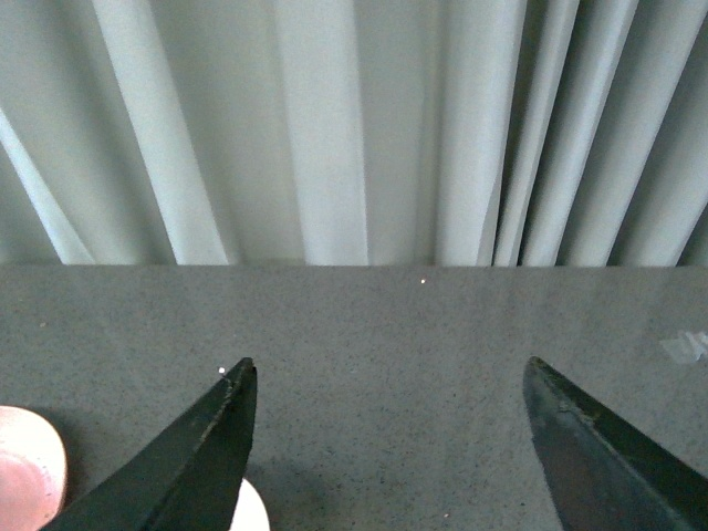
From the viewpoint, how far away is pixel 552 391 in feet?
0.281

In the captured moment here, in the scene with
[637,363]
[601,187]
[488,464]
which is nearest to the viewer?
[488,464]

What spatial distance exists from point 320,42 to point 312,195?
0.568 feet

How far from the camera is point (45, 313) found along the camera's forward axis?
1.737ft

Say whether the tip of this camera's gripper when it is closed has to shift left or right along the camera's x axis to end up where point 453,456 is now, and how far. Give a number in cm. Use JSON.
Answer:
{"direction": "right", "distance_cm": 7.5}

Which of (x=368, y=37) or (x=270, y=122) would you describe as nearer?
(x=368, y=37)

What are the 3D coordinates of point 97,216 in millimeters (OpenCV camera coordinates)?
(-332, -71, 566)

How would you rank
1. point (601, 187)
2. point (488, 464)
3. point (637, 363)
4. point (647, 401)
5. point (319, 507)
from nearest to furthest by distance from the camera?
point (319, 507)
point (488, 464)
point (647, 401)
point (637, 363)
point (601, 187)

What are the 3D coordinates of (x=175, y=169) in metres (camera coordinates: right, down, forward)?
(-0.210, -0.118, 0.514)

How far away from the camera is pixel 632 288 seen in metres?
0.545

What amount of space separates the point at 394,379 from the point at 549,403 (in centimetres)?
35.7

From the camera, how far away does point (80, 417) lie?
40.6cm

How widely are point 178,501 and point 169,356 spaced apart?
44.2 cm

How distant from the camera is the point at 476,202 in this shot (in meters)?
0.527

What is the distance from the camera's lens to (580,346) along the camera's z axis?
46.7 centimetres

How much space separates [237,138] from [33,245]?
1.186ft

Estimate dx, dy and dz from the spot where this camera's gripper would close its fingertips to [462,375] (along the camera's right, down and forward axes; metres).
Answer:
(0.100, 0.082, 0.337)

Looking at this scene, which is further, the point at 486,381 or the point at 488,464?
the point at 486,381

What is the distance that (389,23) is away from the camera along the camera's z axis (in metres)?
0.429

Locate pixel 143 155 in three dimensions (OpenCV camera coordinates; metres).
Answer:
(-0.246, -0.135, 0.510)

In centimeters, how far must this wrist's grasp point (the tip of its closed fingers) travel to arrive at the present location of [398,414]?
32.2

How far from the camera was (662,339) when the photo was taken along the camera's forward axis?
0.472 meters

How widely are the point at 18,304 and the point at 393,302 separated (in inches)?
18.37

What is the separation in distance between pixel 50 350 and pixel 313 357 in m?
0.293

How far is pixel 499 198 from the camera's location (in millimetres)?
522

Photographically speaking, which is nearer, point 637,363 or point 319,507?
point 319,507

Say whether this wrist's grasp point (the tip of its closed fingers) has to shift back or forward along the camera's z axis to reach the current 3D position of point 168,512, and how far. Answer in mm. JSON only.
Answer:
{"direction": "back", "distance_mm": 39}
